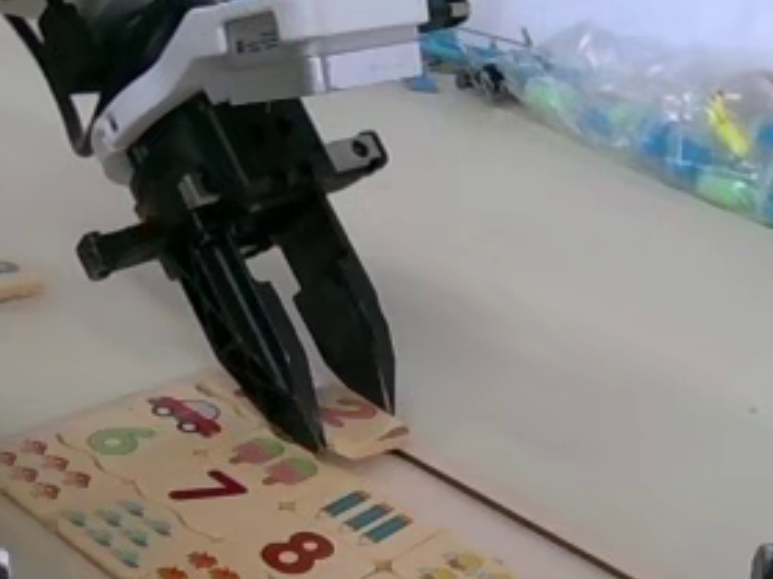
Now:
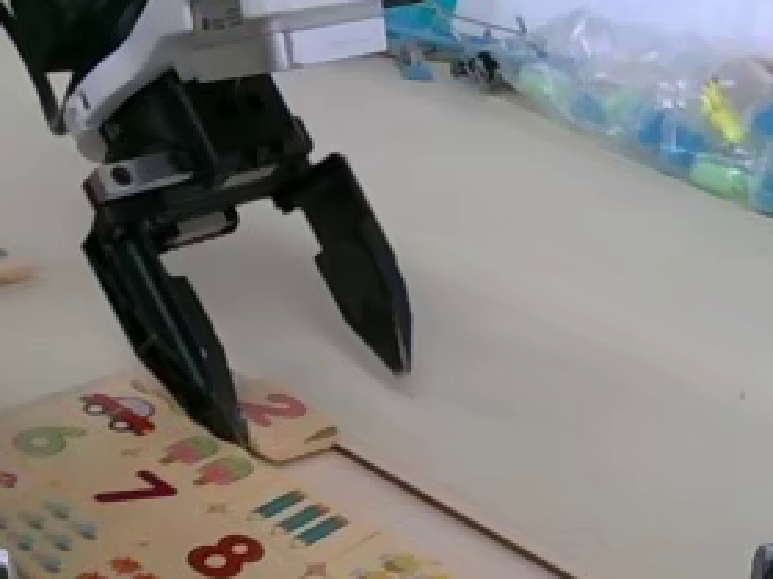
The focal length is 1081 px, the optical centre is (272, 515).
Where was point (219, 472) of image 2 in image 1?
[286, 472]
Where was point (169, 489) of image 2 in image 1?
[240, 488]
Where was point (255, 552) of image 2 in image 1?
[325, 549]
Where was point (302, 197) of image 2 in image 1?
moved
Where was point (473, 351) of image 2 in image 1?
[509, 357]
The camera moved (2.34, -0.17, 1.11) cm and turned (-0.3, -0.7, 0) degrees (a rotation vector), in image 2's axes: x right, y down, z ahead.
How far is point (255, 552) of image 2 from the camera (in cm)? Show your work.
In image 1: (325, 549)
Lens distortion: small
With the camera's turn undone = (325, 549) rotated by (0.3, 0.7, 0) degrees = (338, 543)
Disparity in x = 338 - 255 = 83 px
Pixels from centre = 338 - 272 = 66 px
Depth = (focal length * move right - pixels from centre * move ahead) / disparity = (1081 * 2.34 - 66 * 1.11) / 83 = (2529.54 - 73.26) / 83 = 2456.28 / 83 = 29.6 cm
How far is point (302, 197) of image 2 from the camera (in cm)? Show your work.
In image 1: it moved, so can't triangulate
Depth: about 39.4 cm
